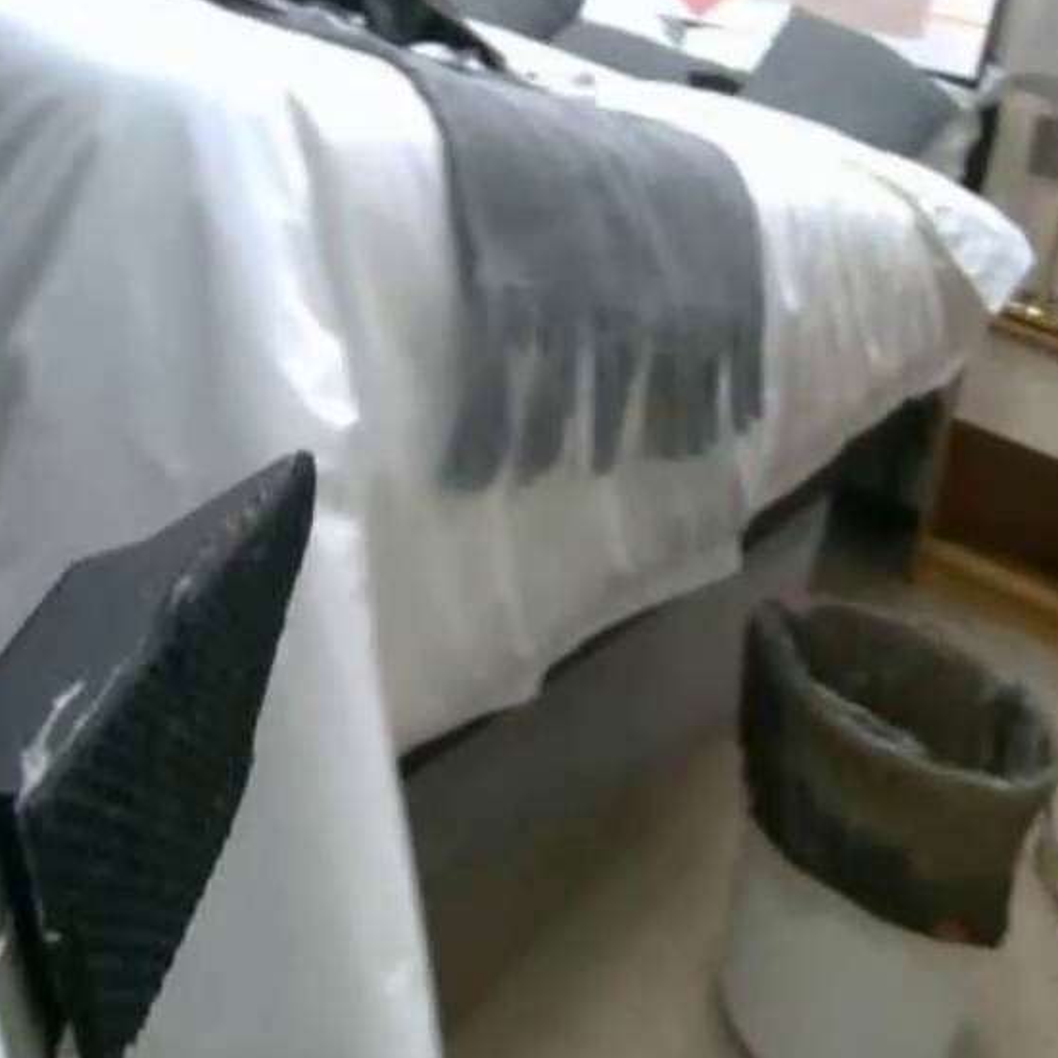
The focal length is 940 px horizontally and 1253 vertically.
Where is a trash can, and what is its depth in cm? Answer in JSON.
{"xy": [905, 769], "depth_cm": 65.5}
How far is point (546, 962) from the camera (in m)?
0.80
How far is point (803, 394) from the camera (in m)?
1.00
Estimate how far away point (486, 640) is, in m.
0.58
